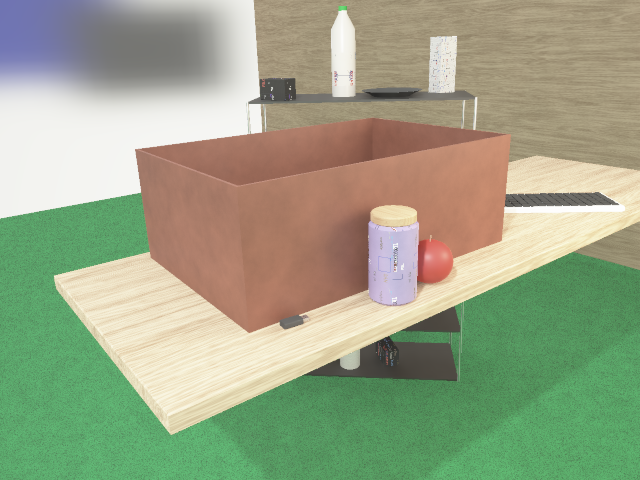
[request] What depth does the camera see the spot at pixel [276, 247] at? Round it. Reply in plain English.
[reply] It's 79 cm away.
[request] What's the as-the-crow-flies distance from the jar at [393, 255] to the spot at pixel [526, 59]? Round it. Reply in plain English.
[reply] About 312 cm apart.
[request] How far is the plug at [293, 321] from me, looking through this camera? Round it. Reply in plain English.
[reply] Around 81 cm.
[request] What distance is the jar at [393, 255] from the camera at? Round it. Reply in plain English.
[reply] It's 83 cm away.
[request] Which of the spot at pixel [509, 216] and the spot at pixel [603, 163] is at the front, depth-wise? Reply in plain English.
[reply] The spot at pixel [509, 216] is nearer the lens.
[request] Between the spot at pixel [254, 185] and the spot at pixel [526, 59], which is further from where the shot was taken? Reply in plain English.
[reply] The spot at pixel [526, 59] is farther.
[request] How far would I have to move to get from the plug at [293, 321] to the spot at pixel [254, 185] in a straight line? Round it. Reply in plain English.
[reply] They're about 21 cm apart.
